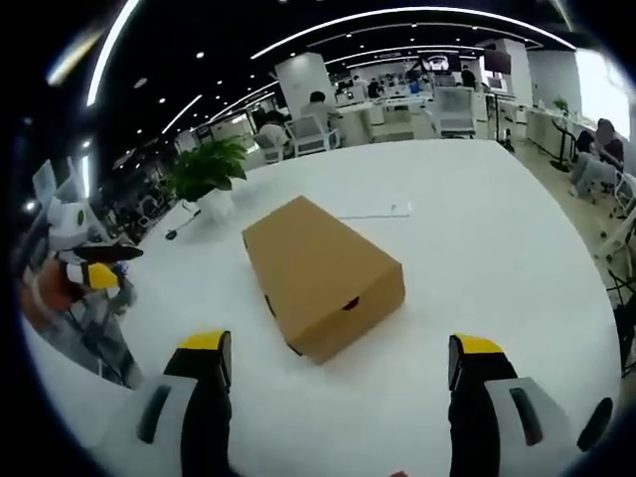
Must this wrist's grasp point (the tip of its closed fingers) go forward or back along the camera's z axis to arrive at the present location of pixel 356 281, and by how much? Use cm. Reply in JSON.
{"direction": "forward", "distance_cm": 10.4}

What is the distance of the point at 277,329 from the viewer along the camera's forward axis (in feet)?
1.030

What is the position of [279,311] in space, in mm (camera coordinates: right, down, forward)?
(-61, 81, 228)

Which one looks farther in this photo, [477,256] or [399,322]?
[477,256]

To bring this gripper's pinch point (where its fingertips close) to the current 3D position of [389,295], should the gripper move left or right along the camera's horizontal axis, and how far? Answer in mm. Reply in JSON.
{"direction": "right", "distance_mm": 60}

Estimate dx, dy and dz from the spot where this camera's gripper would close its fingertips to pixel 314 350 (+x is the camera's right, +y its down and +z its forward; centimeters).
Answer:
(-3.2, 7.3, 9.5)

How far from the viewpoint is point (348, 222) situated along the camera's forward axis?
0.484 m

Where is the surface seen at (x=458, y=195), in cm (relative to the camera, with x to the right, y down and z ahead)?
(31.4, -11.6, 44.1)

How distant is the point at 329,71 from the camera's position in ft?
14.422

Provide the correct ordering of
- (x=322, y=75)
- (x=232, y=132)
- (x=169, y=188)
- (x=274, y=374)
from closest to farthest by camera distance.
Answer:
(x=274, y=374) < (x=169, y=188) < (x=322, y=75) < (x=232, y=132)

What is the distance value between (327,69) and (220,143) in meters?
5.800

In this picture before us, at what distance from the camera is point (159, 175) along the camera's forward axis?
14.994ft

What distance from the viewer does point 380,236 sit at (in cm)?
41.6

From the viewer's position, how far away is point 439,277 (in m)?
0.300

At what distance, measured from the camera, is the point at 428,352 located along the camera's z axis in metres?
0.220

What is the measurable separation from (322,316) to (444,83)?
348.5 cm

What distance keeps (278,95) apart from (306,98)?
85.9 centimetres

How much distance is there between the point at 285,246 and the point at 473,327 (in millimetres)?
305

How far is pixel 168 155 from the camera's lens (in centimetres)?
453.6

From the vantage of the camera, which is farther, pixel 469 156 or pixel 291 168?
pixel 291 168

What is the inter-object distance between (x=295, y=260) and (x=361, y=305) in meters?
0.115

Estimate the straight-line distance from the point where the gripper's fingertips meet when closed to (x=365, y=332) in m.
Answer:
0.158

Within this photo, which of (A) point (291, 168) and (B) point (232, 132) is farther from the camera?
(B) point (232, 132)

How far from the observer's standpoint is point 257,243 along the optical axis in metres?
0.355

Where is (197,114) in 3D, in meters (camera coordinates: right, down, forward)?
(-3.974, -3.754, 4.346)

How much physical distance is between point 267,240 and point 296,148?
2.495m

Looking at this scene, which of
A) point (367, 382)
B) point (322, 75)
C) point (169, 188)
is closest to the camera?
point (367, 382)
